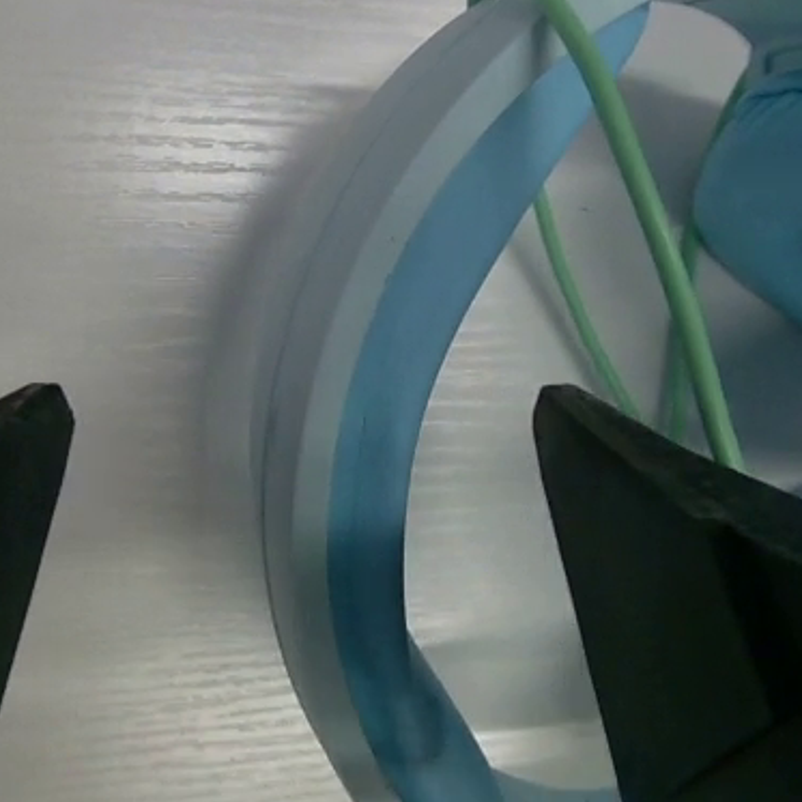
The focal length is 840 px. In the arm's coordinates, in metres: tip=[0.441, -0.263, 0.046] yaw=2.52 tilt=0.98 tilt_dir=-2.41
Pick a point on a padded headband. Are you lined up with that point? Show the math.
Padded headband: at (403, 222)
Going straight down, the gripper lands at: (297, 400)
Gap right in the picture ≈ 0.003 m
Gap up in the picture ≈ 0.024 m
Picture right, in the arm's axes = (cos(yaw), sin(yaw)) = (cos(2.52), sin(2.52)) = (-0.813, 0.582)
Picture up, in the arm's axes = (-sin(yaw), cos(yaw)) = (-0.582, -0.813)
Move = gap right · picture right + gap up · picture up = 0.003 · (-0.813, 0.582) + 0.024 · (-0.582, -0.813) = (-0.016, -0.018) m
Target = tip + move = (0.441, -0.263) + (-0.016, -0.018) = (0.425, -0.281) m
Distance to move = √((-0.016)² + (-0.018)²) = 0.024 m
Lined up (within 0.02 m)? 0.024 ≥ 0.02, so no
